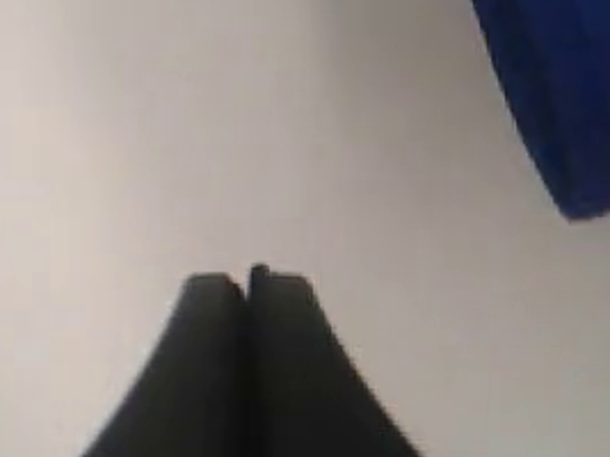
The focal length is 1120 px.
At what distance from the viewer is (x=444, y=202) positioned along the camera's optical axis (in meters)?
0.177

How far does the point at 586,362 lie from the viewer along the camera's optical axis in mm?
185

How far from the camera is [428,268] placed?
0.592 feet

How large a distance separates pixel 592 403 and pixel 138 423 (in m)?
0.115

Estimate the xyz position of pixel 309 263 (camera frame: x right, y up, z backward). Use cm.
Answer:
(0.1, -0.5, -18.0)

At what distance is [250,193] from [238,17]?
1.10 inches

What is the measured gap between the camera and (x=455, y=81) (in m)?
0.171

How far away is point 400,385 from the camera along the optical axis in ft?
0.612

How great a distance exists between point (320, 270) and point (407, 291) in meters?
0.014

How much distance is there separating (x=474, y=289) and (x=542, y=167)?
0.93 inches

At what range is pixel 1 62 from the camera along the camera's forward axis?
171mm

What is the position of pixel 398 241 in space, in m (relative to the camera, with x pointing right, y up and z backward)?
(0.015, -0.002, -0.179)

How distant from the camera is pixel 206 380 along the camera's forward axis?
9.5cm

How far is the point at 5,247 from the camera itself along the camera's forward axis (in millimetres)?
180

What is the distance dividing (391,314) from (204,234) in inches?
1.26

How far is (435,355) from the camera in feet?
0.607

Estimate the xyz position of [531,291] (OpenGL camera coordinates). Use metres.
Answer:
(0.035, -0.009, -0.182)

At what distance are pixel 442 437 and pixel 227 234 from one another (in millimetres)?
48
